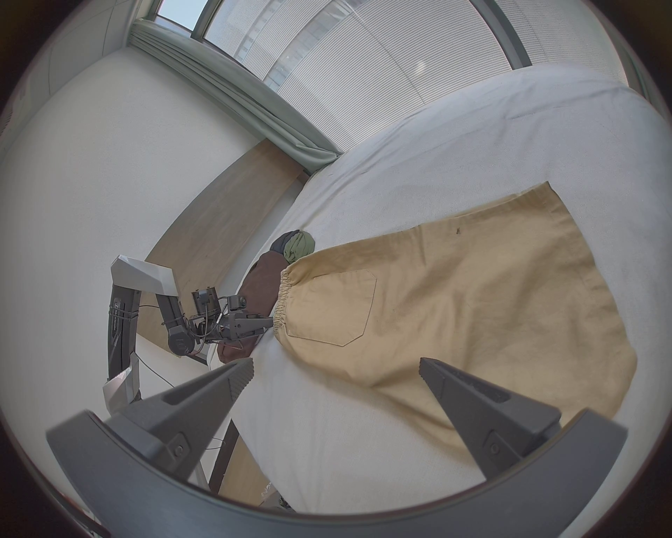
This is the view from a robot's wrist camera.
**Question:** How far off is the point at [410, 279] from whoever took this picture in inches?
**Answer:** 9 inches

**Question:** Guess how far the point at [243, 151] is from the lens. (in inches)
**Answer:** 42 inches

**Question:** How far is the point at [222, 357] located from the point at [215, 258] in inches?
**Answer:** 22 inches

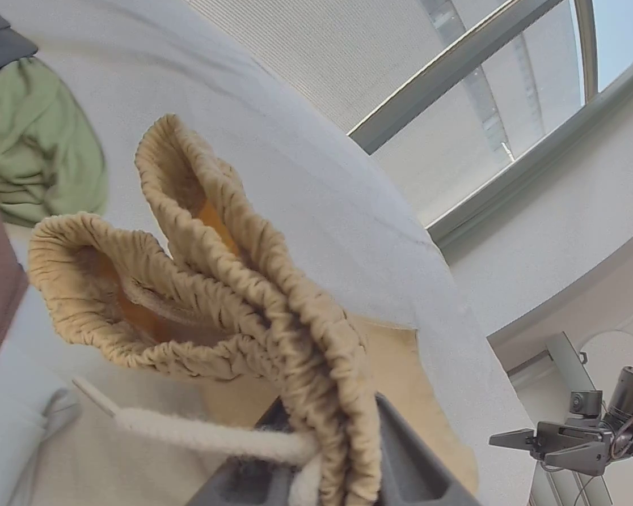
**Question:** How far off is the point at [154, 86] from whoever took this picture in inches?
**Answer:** 12 inches

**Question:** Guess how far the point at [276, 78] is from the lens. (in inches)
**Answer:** 37 inches

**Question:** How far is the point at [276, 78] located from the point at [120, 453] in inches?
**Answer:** 43 inches

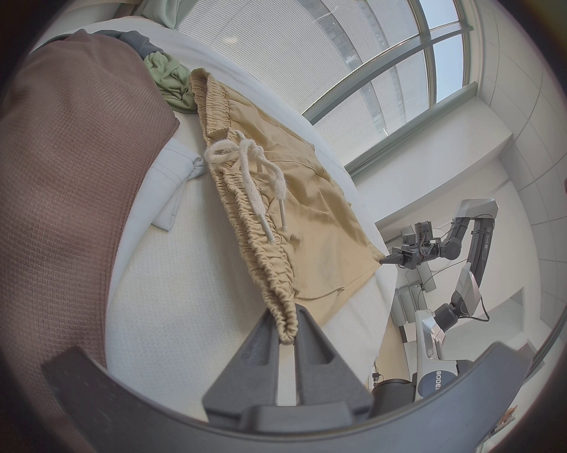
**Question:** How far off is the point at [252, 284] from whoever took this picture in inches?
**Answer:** 5 inches

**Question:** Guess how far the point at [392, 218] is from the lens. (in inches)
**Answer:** 76 inches

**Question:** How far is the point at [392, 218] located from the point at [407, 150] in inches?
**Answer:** 38 inches

